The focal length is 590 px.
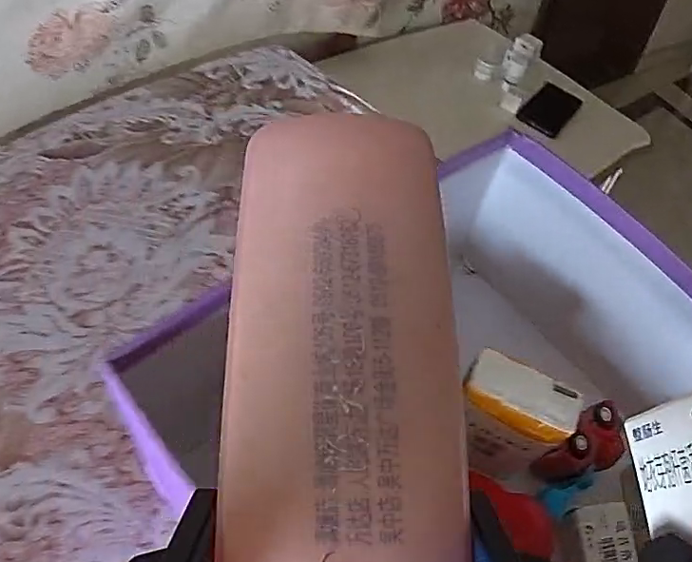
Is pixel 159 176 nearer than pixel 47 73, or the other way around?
pixel 159 176

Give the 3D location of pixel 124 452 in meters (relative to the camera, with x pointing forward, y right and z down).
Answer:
(0.281, -0.116, 0.087)

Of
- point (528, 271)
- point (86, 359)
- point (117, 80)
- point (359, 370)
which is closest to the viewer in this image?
point (359, 370)

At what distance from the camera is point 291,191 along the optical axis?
0.126m

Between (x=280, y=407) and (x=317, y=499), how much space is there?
1.8 centimetres

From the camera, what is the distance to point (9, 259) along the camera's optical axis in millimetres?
350

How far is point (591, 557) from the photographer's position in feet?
0.811

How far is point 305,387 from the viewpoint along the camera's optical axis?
0.104 meters

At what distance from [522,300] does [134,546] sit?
26.7 cm

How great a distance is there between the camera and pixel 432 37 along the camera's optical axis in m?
1.077

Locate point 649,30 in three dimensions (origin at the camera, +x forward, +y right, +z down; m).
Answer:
(2.019, 1.229, -1.059)

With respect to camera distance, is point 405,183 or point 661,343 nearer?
point 405,183

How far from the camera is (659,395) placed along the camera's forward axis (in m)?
0.302

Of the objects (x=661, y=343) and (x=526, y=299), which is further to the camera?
(x=526, y=299)

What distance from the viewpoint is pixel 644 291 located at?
0.283m

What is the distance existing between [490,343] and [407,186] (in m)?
0.240

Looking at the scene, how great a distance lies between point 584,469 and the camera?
271mm

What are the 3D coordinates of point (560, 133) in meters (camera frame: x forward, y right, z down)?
(0.926, 0.359, -0.256)

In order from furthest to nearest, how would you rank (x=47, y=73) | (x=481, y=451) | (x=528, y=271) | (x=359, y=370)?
1. (x=47, y=73)
2. (x=528, y=271)
3. (x=481, y=451)
4. (x=359, y=370)

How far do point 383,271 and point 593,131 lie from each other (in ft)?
3.199

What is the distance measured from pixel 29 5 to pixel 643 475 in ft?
2.222

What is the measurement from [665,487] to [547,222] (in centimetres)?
19.8

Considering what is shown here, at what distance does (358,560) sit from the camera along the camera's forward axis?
0.297 ft
